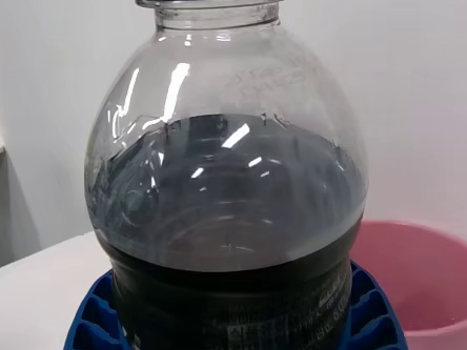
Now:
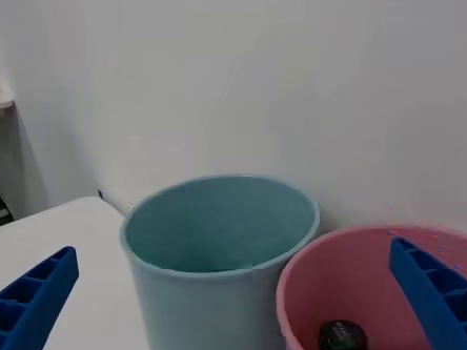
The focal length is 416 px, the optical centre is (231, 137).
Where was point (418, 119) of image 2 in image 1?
[371, 141]
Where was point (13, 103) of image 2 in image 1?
[3, 149]
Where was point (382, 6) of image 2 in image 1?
[340, 63]
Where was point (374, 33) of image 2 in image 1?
[336, 81]
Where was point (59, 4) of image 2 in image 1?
[61, 58]
